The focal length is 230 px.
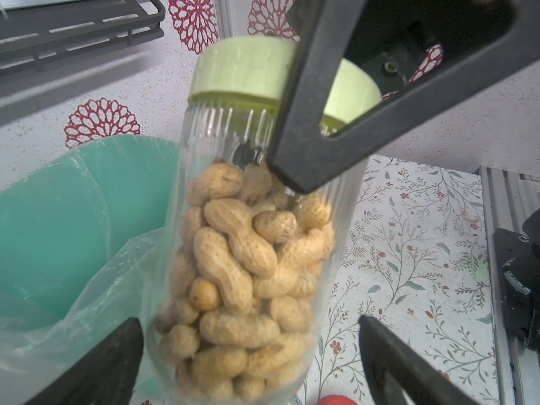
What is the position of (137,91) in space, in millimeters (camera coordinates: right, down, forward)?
(-323, -251, 528)

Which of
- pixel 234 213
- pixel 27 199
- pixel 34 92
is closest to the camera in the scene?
pixel 234 213

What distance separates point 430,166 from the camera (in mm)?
609

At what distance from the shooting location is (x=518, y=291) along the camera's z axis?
38.4cm

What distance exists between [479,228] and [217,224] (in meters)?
0.591

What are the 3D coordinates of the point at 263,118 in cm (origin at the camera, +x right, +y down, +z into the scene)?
(-0.2, -2.3, 6.7)

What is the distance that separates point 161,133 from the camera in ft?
2.011

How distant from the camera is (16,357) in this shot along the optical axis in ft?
0.347

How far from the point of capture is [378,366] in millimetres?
84

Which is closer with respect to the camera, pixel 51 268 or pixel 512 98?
pixel 51 268

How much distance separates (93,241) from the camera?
27.6 cm

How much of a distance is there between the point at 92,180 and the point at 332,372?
398mm

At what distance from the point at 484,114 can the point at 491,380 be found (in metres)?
0.511

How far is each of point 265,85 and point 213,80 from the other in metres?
0.019

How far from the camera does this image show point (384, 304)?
1.243 feet

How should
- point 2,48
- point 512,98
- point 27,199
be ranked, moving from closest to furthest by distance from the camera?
point 27,199
point 2,48
point 512,98

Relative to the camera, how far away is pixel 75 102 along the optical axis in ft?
1.384

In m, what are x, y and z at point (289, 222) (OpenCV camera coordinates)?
(0.006, 0.006, 0.077)

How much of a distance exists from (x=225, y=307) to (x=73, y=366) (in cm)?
4.5

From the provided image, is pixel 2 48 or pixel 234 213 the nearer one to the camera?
pixel 234 213

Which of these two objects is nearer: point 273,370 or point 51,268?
point 273,370

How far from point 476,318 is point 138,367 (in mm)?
473

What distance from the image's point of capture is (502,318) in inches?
14.41
